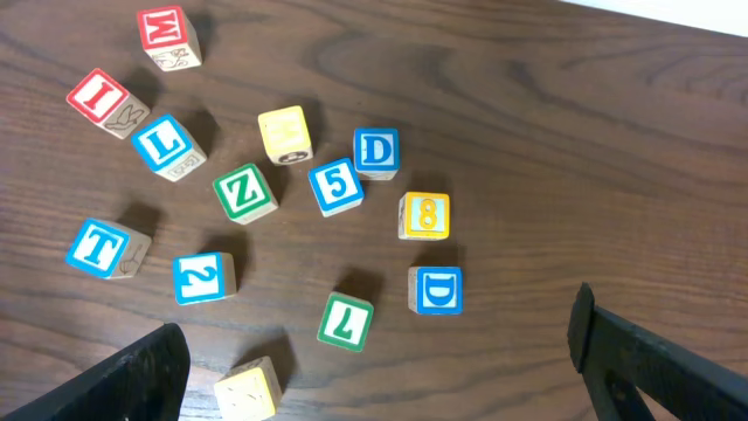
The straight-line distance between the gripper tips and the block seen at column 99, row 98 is 260 mm.
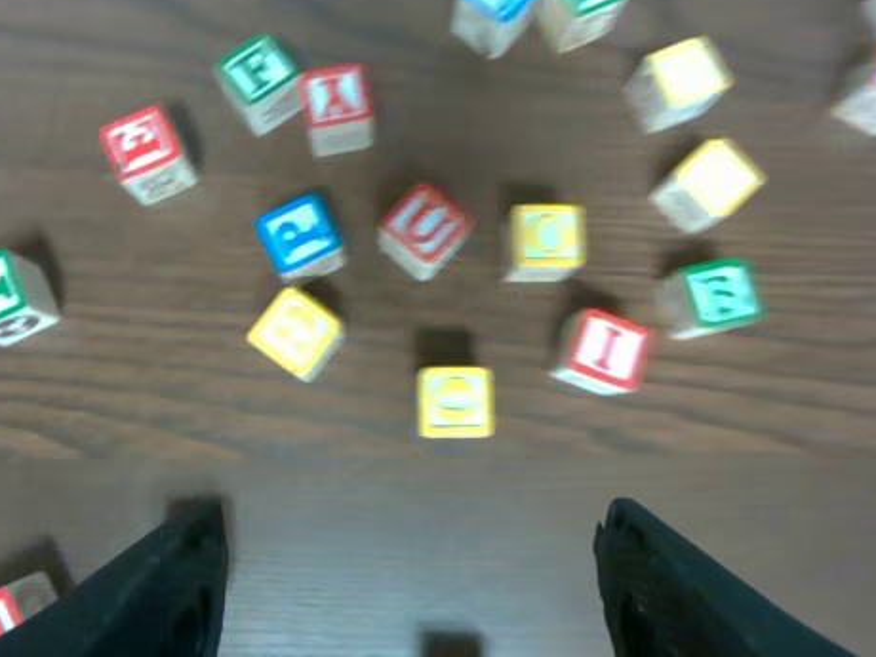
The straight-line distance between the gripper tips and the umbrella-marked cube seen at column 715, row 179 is 267 mm.
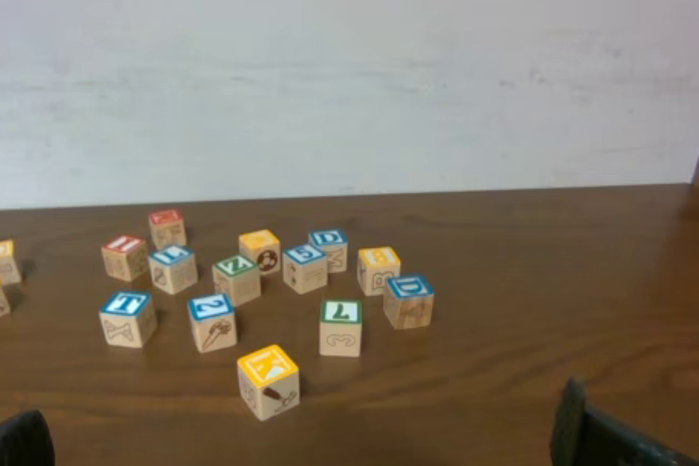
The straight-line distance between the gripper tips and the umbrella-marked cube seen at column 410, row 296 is 296 mm.
